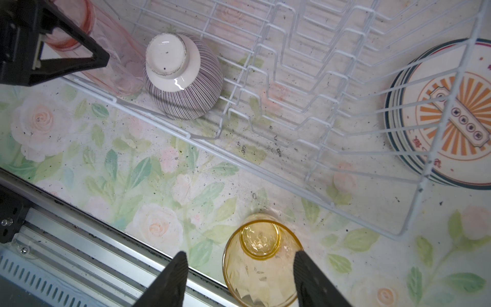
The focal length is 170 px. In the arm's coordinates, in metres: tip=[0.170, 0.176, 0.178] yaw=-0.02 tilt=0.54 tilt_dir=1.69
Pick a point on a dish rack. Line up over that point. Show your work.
Dish rack: at (312, 59)
Spot straight below the gripper: (248, 205)
Offset right in the image ≈ 0.104 m
Offset up in the image ≈ 0.215 m
Image right, in the arm's axes = (cos(yaw), sin(yaw)) = (cos(-0.02), sin(-0.02)) = (1.000, -0.020)
Image up, in the arm's axes = (-sin(yaw), cos(yaw)) = (0.020, 1.000)
Move = offset right × image right + offset up × image up = 0.104 × (1.000, -0.020) + 0.215 × (0.020, 1.000) = (0.108, 0.213) m
Goal = tip + move = (0.170, 0.176) + (0.108, 0.213) = (0.278, 0.389) m
Length of the move = √(0.108² + 0.213²) = 0.239 m
Lined up already (within 0.02 m)? 0.239 ≥ 0.02, so no
